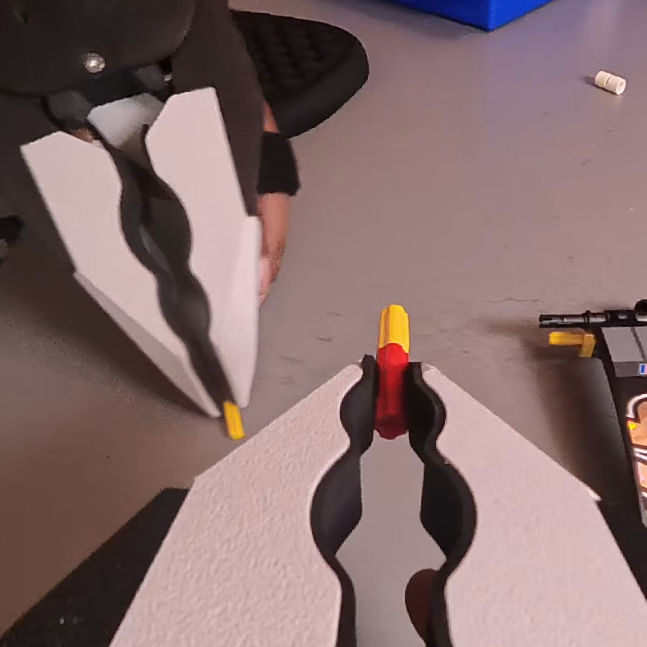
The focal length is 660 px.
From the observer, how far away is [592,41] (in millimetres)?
438

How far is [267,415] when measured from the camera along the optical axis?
9.32 inches

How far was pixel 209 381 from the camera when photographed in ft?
0.759

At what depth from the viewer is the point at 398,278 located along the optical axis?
286 mm

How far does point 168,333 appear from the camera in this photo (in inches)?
8.90

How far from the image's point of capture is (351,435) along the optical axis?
0.109m

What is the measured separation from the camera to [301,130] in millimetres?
390
